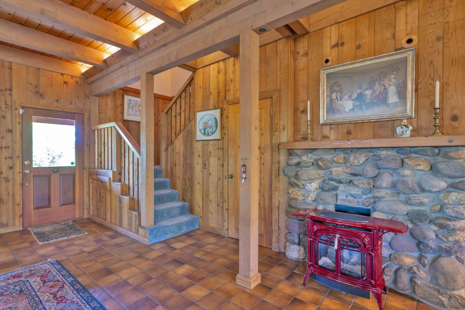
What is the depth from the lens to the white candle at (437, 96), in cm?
200.1
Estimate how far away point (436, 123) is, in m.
1.961
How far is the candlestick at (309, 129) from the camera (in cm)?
272.1
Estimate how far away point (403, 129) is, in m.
2.091
